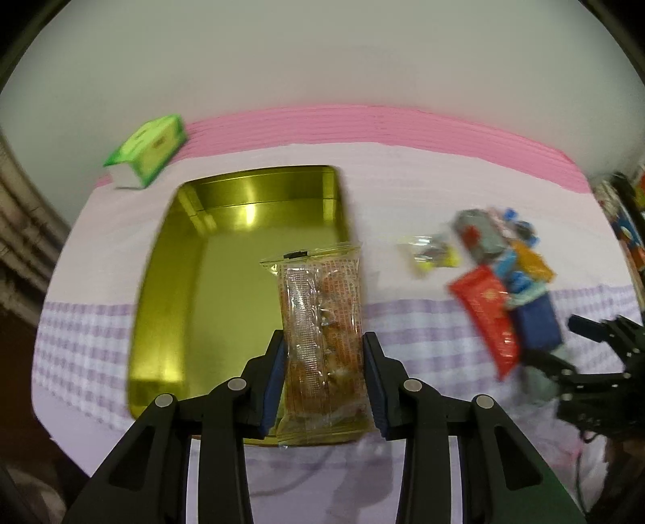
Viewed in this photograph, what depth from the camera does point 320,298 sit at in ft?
0.367

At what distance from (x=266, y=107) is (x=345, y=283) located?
1.470ft

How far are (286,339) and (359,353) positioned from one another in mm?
33

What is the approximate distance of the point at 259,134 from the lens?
13.67 inches

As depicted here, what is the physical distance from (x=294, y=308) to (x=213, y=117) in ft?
1.576

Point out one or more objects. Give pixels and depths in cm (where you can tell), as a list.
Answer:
- clear orange snack packet (322, 322)
- open gold toffee tin (226, 258): 23.6 cm

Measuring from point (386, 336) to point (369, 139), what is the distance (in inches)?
11.51

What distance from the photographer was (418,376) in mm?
175

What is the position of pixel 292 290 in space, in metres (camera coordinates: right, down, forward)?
(-0.014, 0.008, 0.113)

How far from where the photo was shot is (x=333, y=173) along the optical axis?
0.231m

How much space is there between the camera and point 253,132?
1.155 ft

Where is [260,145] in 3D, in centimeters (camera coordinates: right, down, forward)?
(-9.6, -19.3, 33.2)

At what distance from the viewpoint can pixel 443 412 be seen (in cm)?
6.0

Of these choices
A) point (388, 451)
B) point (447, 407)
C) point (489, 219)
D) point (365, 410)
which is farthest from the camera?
point (489, 219)

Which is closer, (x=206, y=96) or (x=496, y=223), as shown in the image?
(x=496, y=223)

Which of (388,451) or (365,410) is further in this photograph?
(388,451)

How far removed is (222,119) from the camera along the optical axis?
386 mm

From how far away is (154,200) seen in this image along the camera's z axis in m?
0.286
